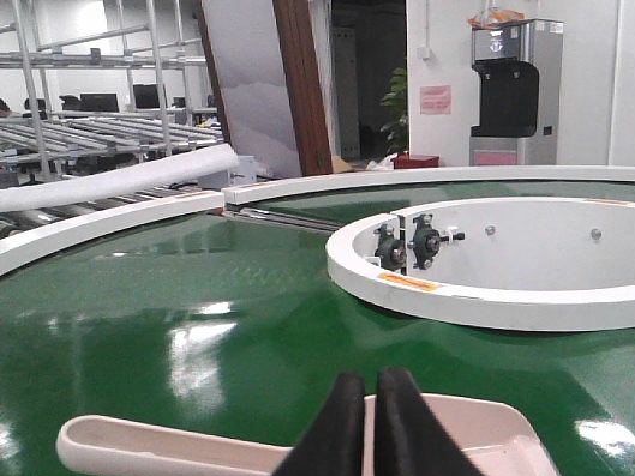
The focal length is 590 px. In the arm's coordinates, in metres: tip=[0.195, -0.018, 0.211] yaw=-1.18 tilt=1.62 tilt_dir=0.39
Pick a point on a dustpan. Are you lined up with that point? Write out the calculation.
Dustpan: pixel (492, 445)
Going straight down, the gripper lands at: (367, 407)
Offset right in the picture ≈ 0.084 m
Offset up in the picture ≈ 0.256 m (as if seen from straight overhead; perspective puts the point's pixel below the landing spot)
Picture right, in the arm's axes = (cos(yaw), sin(yaw)) = (cos(-1.18), sin(-1.18)) = (0.381, -0.925)
Picture up, in the arm's axes = (-sin(yaw), cos(yaw)) = (0.925, 0.381)
Move = offset right × picture right + offset up × picture up = 0.084 × (0.381, -0.925) + 0.256 × (0.925, 0.381) = (0.269, 0.020) m
Target = tip + move = (0.195, -0.018) + (0.269, 0.020) = (0.464, 0.002) m
Length of the move = √(0.269² + 0.020²) = 0.270 m
Lined up (within 0.02 m)? 0.270 ≥ 0.02, so no
